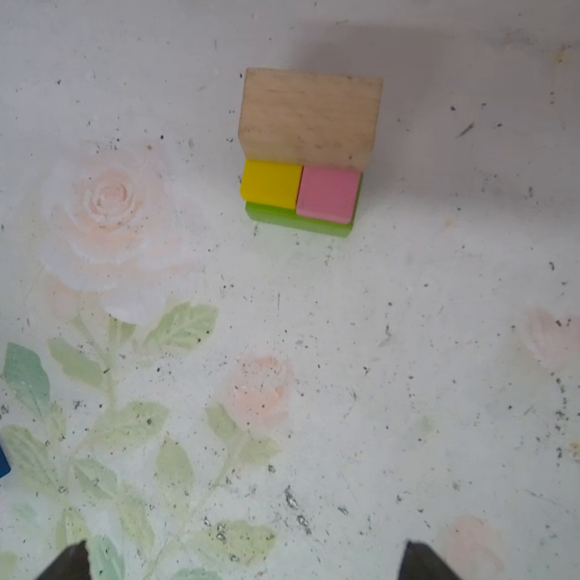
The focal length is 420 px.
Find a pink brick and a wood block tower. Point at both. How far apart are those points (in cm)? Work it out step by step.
Pink brick: at (328, 190), depth ≈ 21.0 cm
Wood block tower: at (308, 115), depth ≈ 18.0 cm
Difference in the image plane ≈ 2.6 cm
Depth difference = 21.0 - 18.0 = 3.0 cm
Total distance = √(difference in the image plane² + depth difference²) = √(2.6² + 3.0²) = 4.0 cm
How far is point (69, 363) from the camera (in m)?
0.28
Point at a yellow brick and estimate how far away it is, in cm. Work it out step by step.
Position in the image: (271, 182)
Edges: (242, 178), (298, 188)
Span in pixels = √((298 - 242)² + (188 - 178)²) = 57 px
True span ≈ 3.0 cm
Distance from the camera = focal length × true span / span in pixels = 420 × 3.0 / 57 = 22.1 cm
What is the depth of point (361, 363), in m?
0.26
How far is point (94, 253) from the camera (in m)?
0.28
